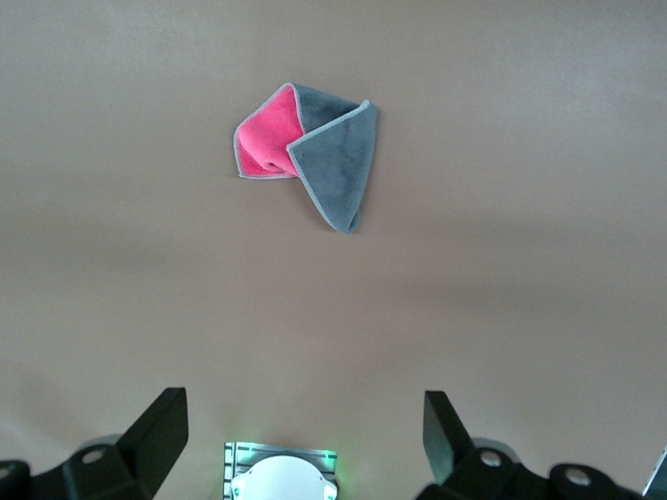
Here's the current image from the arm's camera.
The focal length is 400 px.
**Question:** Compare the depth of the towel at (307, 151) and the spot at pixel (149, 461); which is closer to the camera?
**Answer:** The spot at pixel (149, 461)

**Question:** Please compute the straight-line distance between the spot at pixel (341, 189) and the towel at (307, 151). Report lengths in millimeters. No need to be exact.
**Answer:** Approximately 65 mm

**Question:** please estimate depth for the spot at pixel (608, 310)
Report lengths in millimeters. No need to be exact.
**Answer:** Approximately 604 mm

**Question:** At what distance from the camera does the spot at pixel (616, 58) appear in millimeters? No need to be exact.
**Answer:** Approximately 495 mm

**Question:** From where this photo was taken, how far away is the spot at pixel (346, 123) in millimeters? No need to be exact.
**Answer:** Approximately 503 mm

